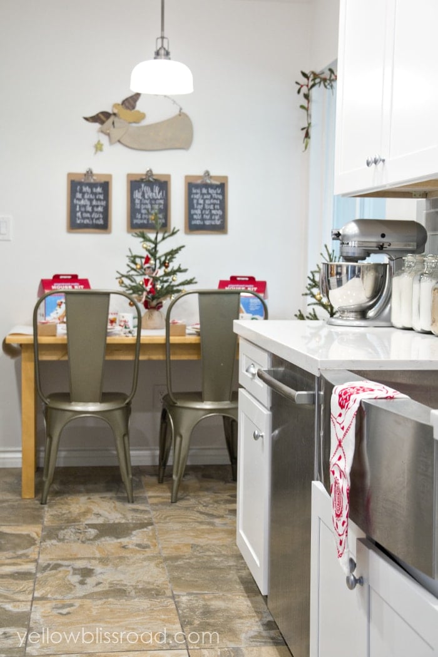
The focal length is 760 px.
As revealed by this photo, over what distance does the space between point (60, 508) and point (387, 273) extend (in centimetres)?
179

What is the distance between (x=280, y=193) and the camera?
409 cm

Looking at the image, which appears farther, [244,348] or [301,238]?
[301,238]

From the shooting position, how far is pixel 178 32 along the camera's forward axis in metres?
3.93

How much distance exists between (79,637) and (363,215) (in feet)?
7.34

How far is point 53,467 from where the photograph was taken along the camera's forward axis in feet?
11.2

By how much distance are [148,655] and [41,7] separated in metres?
3.14

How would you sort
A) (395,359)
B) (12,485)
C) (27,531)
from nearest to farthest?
1. (395,359)
2. (27,531)
3. (12,485)

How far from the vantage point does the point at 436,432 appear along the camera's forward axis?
98 centimetres

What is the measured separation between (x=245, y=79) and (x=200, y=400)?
1.73 m

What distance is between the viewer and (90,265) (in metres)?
3.96

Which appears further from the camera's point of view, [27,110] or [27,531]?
[27,110]

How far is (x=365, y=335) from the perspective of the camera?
2.19m

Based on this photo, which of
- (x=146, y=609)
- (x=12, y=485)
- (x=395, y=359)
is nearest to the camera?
(x=395, y=359)

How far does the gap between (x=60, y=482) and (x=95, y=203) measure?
1421 millimetres

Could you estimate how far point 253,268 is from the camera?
410 centimetres

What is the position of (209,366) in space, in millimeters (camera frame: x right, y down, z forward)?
(-43, 171, 3383)

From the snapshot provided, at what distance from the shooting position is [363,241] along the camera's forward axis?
238cm

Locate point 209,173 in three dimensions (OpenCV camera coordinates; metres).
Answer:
(-0.05, -0.82, 4.01)

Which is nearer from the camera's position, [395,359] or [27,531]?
[395,359]

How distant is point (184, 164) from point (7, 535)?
206 cm

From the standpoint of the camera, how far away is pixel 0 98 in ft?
12.6

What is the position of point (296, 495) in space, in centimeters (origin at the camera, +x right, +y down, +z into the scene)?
(19, 41, 185)
